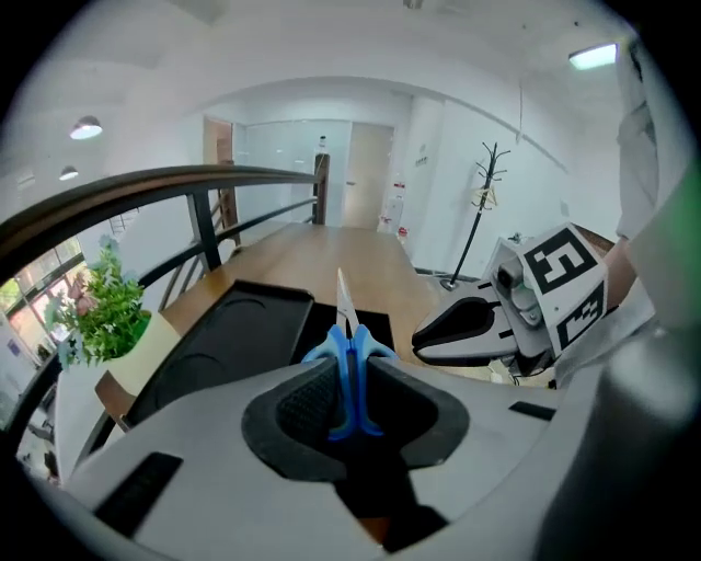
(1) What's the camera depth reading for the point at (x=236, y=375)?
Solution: 14 centimetres.
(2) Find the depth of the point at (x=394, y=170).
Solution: 332 centimetres.
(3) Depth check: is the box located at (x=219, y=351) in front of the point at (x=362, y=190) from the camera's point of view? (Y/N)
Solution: Y.
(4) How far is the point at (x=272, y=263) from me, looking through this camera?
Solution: 51 centimetres.
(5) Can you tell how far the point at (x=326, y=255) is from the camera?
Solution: 61 centimetres.
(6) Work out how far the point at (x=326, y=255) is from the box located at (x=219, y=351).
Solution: 49 centimetres.
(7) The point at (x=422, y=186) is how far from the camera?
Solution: 232 centimetres.
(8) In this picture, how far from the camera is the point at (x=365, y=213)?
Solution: 412 centimetres.
